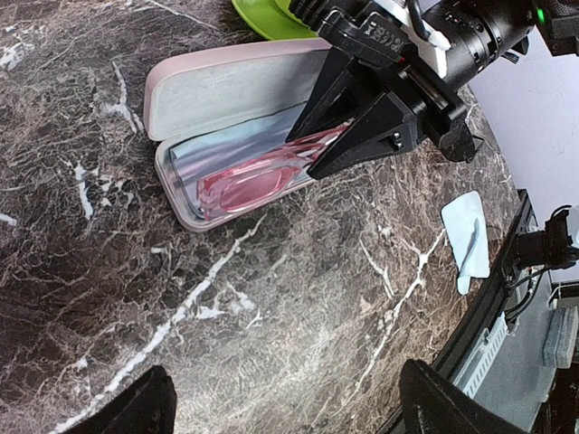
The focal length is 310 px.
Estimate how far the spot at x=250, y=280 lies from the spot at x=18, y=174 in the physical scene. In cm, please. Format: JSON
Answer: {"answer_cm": 18.7}
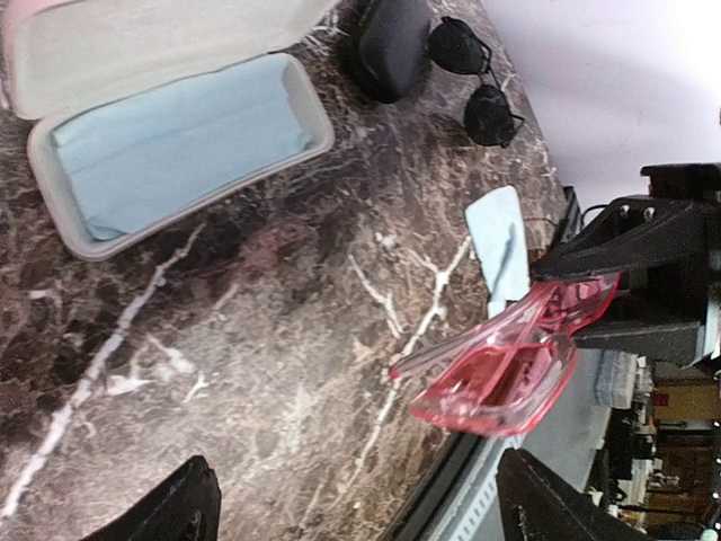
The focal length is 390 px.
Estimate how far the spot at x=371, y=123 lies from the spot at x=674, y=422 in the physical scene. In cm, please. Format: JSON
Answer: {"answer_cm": 444.1}
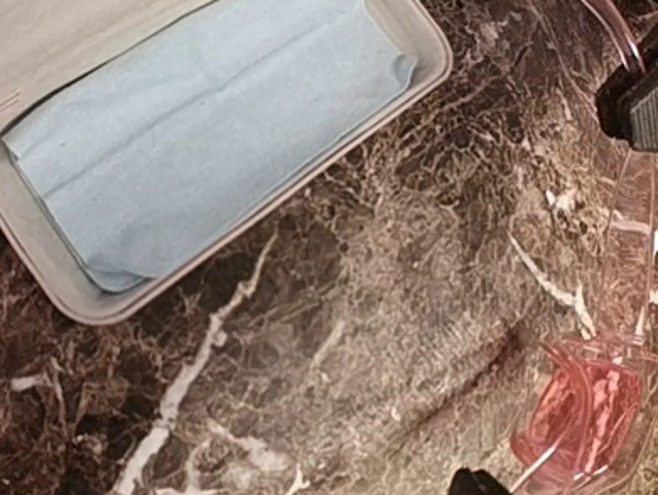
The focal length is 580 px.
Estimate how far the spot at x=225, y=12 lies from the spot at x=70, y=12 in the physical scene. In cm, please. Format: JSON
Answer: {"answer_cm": 4.9}
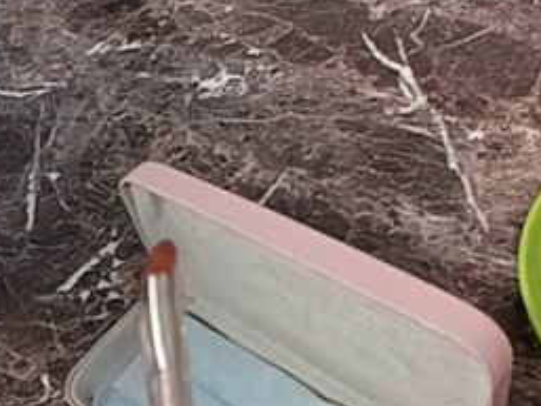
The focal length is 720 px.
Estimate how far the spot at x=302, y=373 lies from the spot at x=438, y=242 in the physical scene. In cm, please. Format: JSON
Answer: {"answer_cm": 9.4}
